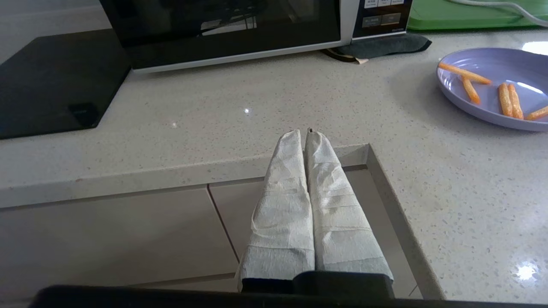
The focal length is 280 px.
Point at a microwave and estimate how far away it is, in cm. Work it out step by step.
Position in the image: (177, 34)
Endpoints: (117, 36), (380, 36)
Size in pixels = 380 − 117 = 263 px
True size ≈ 44.4 cm
Distance = focal length × true size ÷ size in pixels = 280 × 44.4 ÷ 263 = 47.3 cm
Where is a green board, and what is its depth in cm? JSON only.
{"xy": [436, 14], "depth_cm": 51.5}
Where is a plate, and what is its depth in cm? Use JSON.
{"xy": [514, 66], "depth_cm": 39.9}
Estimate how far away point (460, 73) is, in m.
0.392
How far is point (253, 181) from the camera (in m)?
0.359
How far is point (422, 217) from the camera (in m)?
0.259
